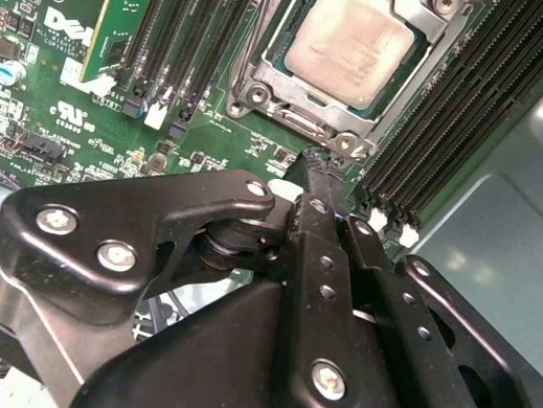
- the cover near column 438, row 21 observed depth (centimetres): 16
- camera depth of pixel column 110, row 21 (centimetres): 14
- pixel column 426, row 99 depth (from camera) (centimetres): 19
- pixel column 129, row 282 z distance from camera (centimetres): 7
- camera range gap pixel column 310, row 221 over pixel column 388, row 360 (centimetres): 4
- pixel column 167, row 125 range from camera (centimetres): 18
